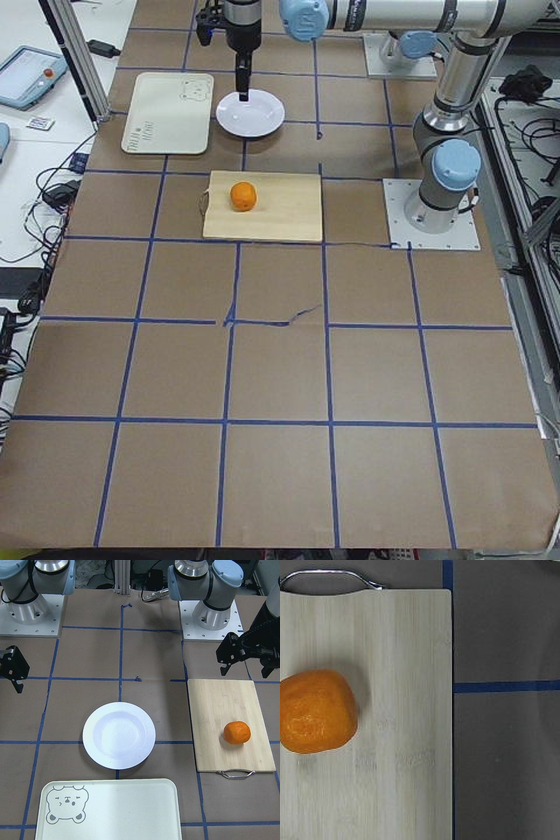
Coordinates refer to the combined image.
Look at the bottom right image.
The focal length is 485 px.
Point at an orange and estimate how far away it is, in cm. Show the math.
Location: (314, 712)
Edges: (305, 671), (322, 750)
Span in the image = sqrt((322 - 305)**2 + (750 - 671)**2) = 81 px
Physical span ~ 7.0 cm
Depth = focal length * physical span / span in the image = 485 * 7.0 / 81 = 41.9 cm
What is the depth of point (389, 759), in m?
0.468
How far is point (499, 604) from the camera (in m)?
0.459
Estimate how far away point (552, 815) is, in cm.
49.0
